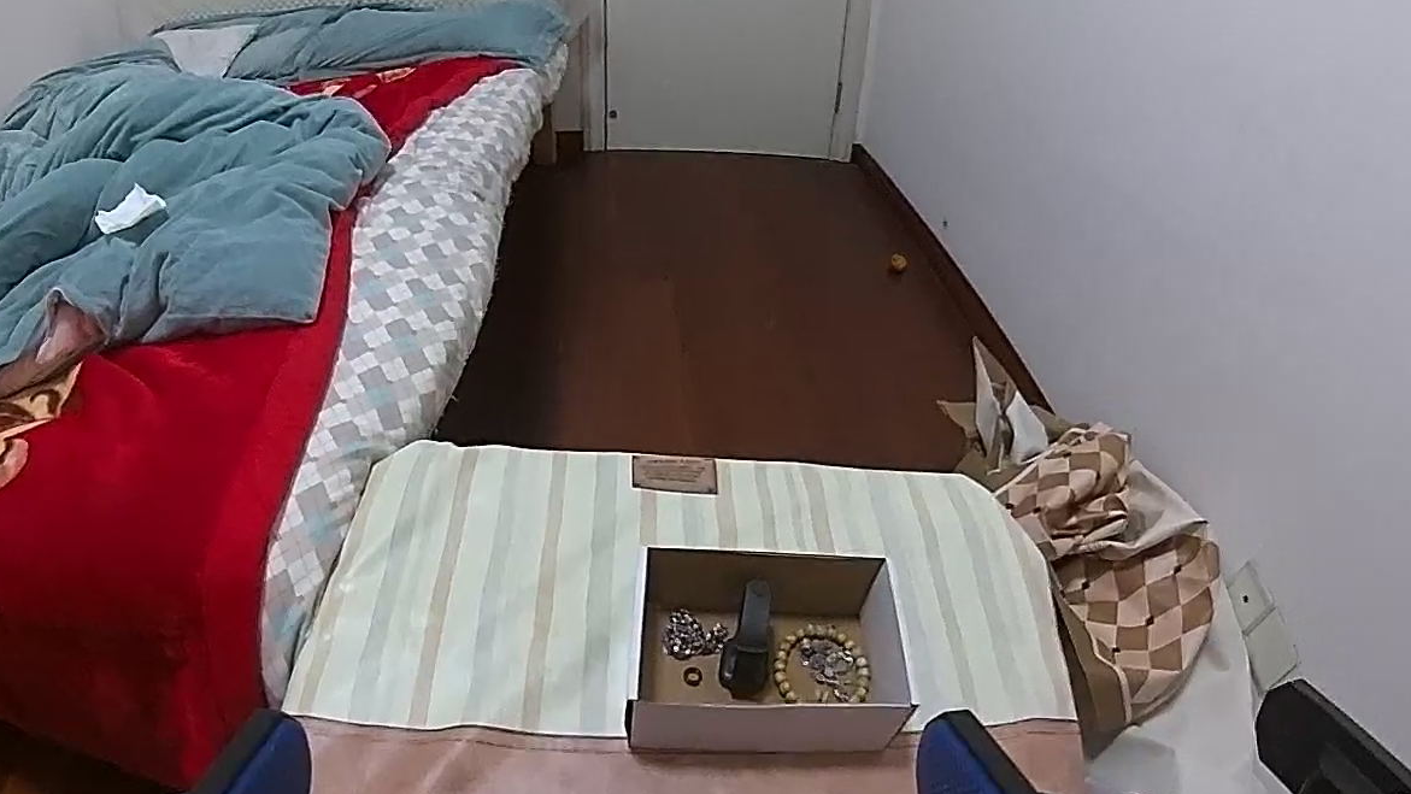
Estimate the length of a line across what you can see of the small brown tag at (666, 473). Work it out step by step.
Actual size ~ 7.6 cm
Edges: (632, 471), (717, 477)
Size in the image = sqrt((717 - 632)**2 + (477 - 471)**2) = 85 px
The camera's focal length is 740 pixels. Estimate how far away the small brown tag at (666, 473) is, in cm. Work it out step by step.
Distance = focal length * actual size / size in the image = 740 * 7.6 / 85 = 66.2 cm
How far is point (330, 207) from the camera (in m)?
0.857
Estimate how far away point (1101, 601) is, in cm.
84.9
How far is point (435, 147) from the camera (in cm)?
115.1
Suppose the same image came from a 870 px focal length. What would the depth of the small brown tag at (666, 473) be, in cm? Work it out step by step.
Distance = focal length * actual size / size in the image = 870 * 7.6 / 85 = 77.8 cm
